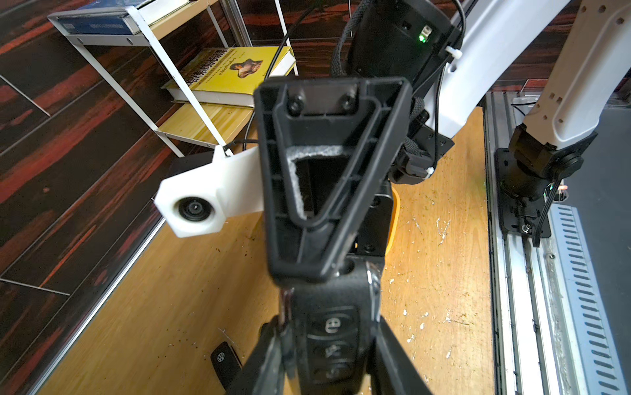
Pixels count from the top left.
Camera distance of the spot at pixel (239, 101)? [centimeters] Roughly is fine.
~44 centimeters

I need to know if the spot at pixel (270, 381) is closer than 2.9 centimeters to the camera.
No

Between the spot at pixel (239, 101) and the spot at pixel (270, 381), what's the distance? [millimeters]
~468 millimeters

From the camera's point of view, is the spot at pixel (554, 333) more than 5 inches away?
Yes

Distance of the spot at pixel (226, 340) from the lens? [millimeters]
~383 millimeters

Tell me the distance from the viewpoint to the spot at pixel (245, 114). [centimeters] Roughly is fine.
~45 centimeters

